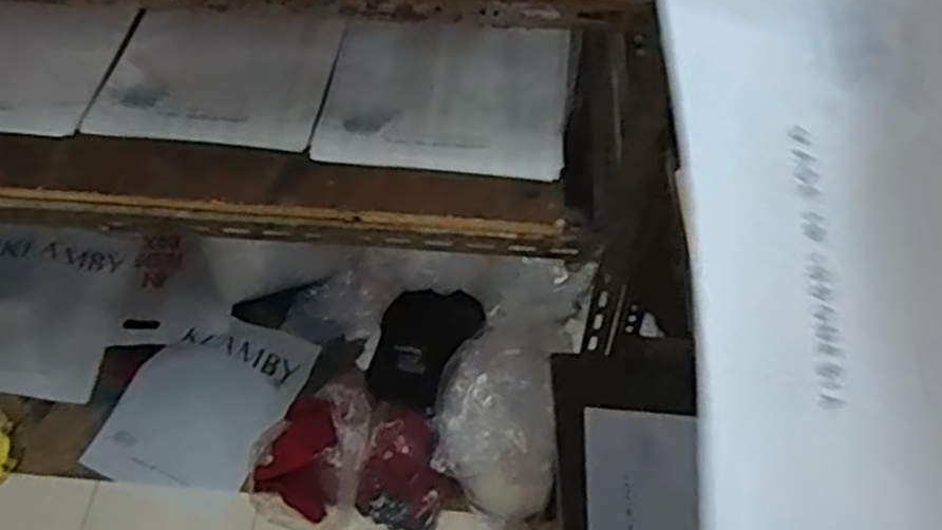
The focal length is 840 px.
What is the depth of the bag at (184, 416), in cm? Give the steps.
Endpoints: (79, 460), (319, 348)
Physical size ≈ 50.7 cm
Size in the image = √((319 − 79)² + (460 − 348)²) = 265 px
Distance = focal length × physical size ÷ size in the image = 840 × 50.7 ÷ 265 = 160.7 cm
